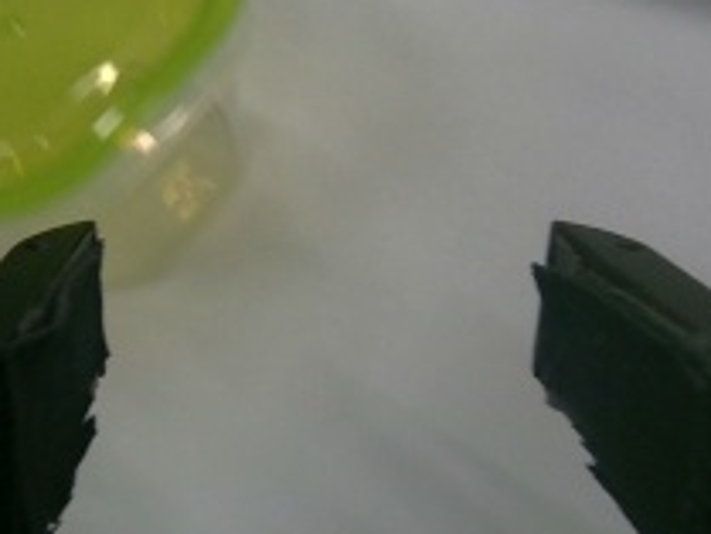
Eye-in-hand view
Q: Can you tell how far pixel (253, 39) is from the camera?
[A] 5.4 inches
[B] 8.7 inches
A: [B]
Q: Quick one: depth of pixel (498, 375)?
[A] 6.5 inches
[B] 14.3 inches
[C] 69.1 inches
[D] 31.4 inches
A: [A]
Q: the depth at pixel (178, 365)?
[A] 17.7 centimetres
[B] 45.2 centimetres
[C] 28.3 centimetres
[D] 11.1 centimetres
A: [A]
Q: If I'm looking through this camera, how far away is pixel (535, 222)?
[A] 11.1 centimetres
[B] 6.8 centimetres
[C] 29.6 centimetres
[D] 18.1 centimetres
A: [D]
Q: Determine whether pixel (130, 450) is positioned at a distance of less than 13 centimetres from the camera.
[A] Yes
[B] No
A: [B]
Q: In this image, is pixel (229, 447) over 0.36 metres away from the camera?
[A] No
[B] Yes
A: [A]
